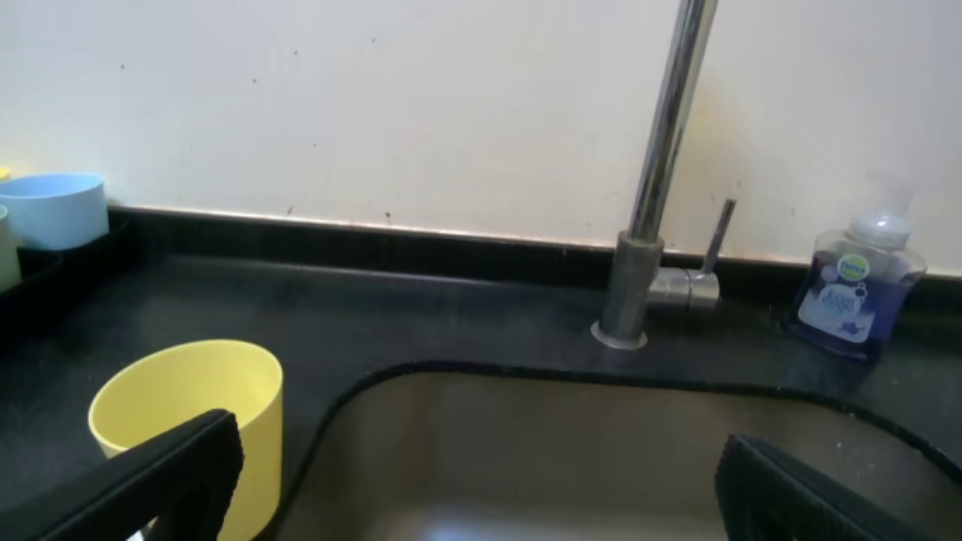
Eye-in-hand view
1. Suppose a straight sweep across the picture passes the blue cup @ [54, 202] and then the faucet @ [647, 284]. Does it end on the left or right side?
Right.
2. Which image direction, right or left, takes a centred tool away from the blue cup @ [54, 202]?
Right.
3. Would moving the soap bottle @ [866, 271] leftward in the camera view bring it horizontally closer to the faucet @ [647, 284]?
Yes.
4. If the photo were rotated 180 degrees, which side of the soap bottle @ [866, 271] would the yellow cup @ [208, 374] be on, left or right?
Right.
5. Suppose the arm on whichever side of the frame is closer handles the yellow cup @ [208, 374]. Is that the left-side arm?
Yes.
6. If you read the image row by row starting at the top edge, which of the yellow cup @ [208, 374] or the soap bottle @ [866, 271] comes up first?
The soap bottle.
